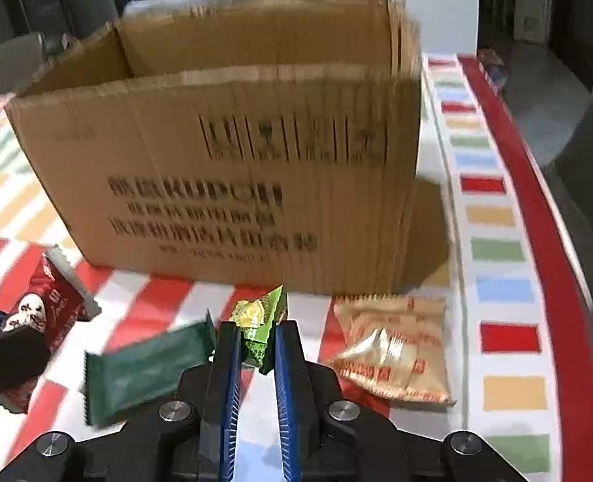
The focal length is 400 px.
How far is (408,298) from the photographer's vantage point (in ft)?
0.755

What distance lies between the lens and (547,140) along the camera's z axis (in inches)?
63.96

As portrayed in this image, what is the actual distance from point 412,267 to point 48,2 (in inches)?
77.62

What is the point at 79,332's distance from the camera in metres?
0.243

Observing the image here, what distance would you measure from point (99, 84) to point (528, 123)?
6.693ft

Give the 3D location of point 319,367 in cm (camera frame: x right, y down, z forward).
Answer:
(0.6, 3.2, 9.9)

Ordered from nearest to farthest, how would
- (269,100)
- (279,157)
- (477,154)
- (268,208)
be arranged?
(269,100), (279,157), (268,208), (477,154)

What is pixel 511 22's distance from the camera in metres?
2.662

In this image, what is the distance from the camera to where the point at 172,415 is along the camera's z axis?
75 mm

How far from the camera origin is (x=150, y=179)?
20.0cm

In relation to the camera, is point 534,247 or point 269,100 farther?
point 534,247

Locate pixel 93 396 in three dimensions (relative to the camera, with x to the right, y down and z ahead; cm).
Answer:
(-11.6, 9.3, 20.2)

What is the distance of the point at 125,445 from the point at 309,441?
0.119ft

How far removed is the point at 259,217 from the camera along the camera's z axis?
8.12 inches

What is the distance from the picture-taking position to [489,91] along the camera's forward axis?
43.6 centimetres

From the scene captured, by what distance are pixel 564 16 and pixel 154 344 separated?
341.7 cm

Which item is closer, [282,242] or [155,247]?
[282,242]

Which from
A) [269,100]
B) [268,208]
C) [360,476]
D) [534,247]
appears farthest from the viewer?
[534,247]

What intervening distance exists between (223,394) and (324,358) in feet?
0.470

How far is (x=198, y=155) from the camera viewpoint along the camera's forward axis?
18.2cm

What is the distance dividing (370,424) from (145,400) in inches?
6.38

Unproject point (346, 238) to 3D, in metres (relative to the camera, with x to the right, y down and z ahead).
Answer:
(0.026, -0.001, 0.205)

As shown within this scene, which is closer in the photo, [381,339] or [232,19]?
[381,339]
